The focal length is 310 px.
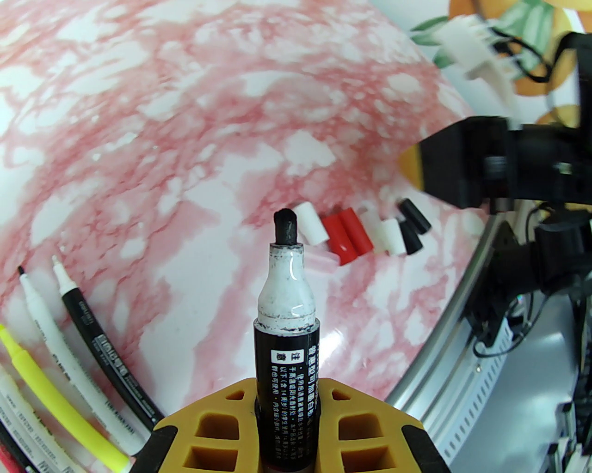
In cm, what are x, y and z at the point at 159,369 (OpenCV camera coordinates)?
(-7.8, 8.0, 16.5)

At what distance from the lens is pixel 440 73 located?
46.2cm

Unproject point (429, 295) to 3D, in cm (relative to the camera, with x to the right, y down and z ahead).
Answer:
(13.5, 5.5, 27.1)

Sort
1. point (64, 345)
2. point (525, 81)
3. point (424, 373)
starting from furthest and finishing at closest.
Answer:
point (525, 81)
point (424, 373)
point (64, 345)

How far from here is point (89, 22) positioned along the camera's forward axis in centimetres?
21.2

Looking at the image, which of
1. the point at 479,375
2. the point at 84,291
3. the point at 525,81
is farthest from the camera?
the point at 525,81

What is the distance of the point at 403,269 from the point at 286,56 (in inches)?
9.86

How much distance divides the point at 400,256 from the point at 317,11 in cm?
36.7

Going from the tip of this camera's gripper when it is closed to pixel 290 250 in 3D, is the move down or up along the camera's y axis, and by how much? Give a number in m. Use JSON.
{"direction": "up", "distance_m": 0.043}

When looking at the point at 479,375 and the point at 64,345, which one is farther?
the point at 479,375

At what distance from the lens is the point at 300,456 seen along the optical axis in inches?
2.58

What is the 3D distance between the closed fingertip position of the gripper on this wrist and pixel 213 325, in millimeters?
105

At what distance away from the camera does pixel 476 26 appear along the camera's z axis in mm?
147

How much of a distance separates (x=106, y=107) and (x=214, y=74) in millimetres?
103

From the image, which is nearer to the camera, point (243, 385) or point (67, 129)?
point (243, 385)

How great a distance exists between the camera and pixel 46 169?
0.17m

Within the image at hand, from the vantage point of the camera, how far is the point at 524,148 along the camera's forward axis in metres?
0.15

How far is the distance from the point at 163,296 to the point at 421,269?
0.23 metres

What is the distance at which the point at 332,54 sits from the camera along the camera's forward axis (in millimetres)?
332

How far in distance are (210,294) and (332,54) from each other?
0.32 meters

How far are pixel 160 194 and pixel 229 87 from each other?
0.397ft

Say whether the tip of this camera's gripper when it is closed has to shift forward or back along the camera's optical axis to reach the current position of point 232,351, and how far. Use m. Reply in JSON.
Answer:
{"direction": "forward", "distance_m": 0.096}

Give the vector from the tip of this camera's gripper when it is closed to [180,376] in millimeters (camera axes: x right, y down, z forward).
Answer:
(-60, 39, 77)

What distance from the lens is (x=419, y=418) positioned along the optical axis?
22.7 centimetres

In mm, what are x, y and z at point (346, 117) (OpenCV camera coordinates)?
(60, -123, 298)

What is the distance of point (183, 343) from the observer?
0.580 ft
